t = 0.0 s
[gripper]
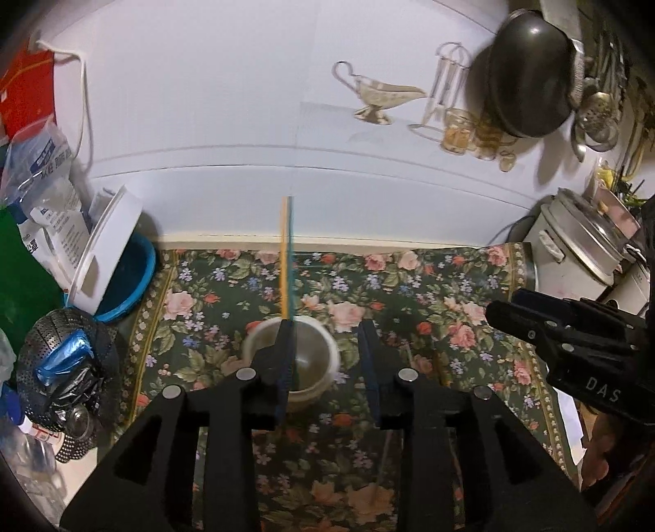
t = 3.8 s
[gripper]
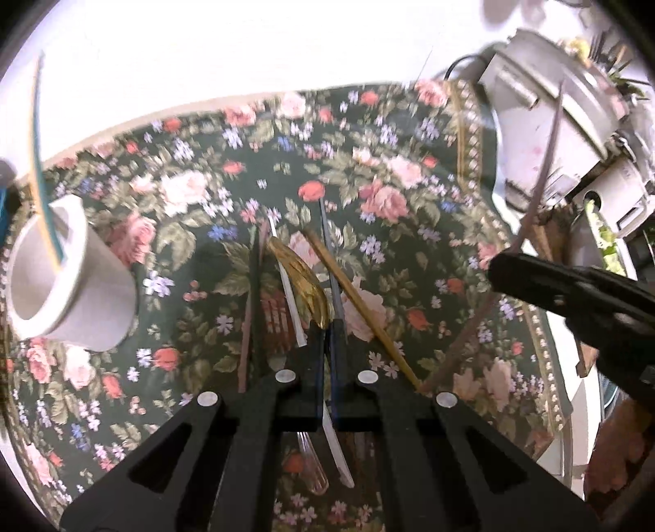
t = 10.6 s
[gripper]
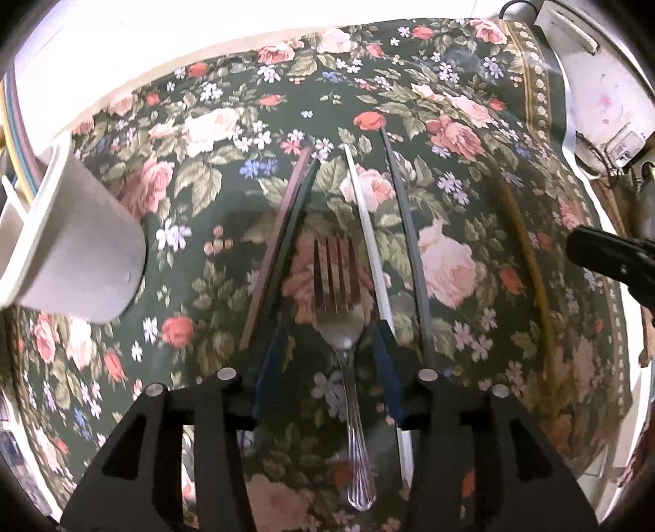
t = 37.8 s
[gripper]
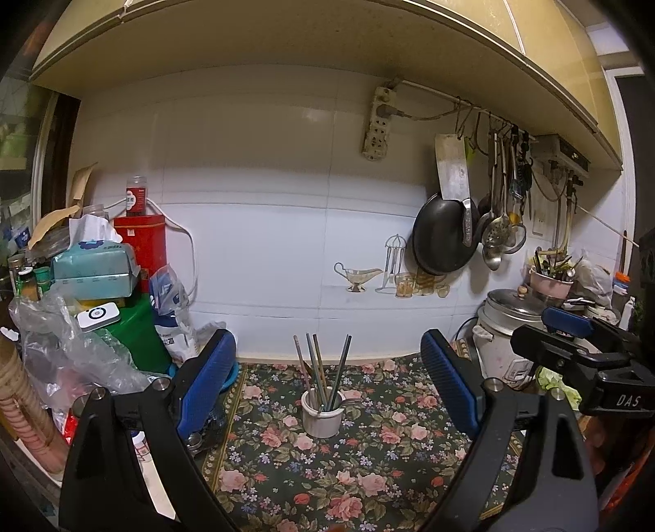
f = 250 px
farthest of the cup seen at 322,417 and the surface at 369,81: the surface at 369,81
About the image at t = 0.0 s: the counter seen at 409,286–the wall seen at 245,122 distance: 38 cm
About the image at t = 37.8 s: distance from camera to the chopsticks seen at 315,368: 52 cm
